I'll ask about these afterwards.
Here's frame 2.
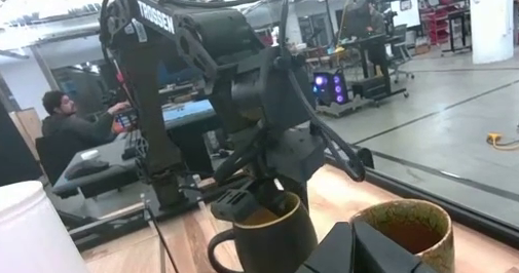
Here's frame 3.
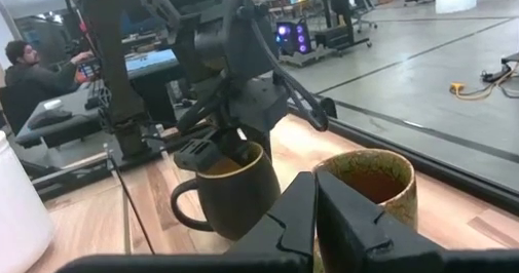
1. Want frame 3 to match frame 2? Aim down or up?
up
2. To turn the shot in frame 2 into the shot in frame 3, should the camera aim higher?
no
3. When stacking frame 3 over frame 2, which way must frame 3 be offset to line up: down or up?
down
